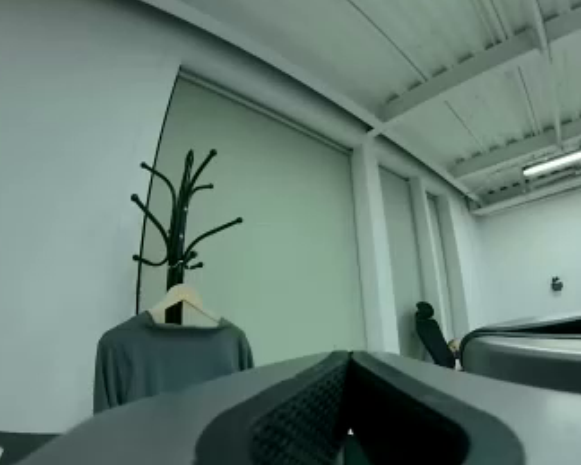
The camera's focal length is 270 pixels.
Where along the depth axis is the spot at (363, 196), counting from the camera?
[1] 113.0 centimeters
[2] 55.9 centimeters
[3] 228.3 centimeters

3

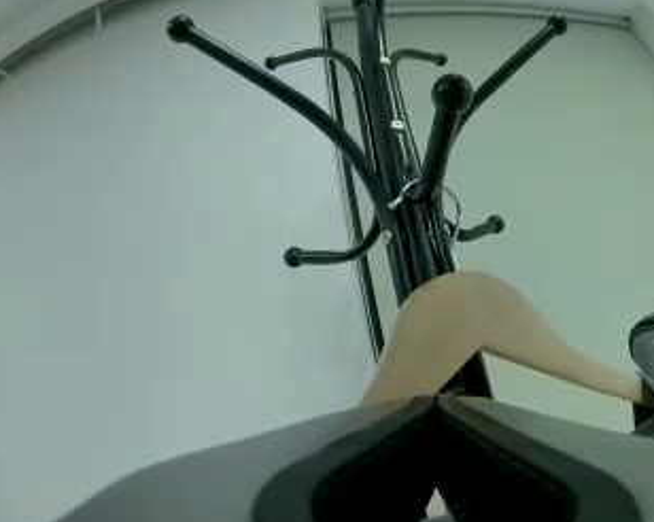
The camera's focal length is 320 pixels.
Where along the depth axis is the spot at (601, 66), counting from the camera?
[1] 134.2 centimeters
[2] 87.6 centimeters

2

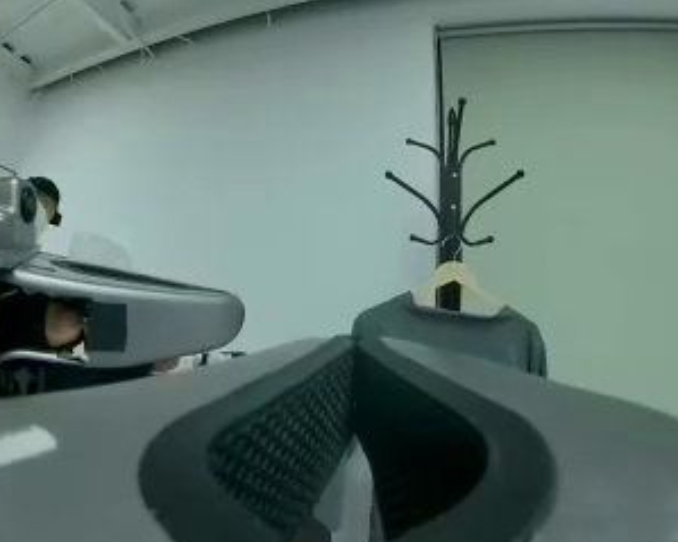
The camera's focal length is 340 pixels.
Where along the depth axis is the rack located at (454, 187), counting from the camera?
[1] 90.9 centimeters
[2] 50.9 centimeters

1

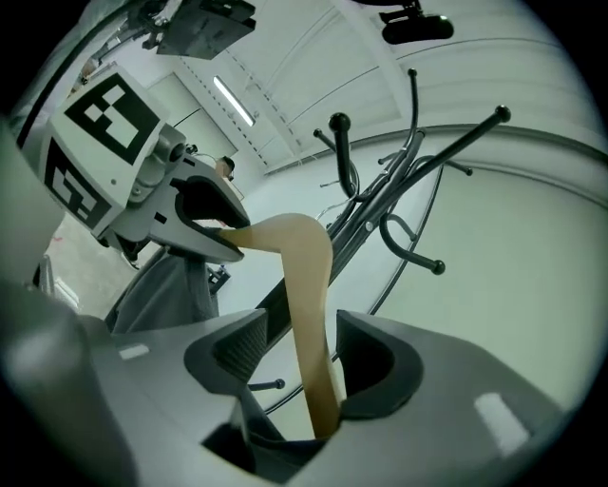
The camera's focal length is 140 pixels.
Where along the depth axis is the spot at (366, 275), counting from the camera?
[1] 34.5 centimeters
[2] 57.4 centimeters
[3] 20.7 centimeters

2

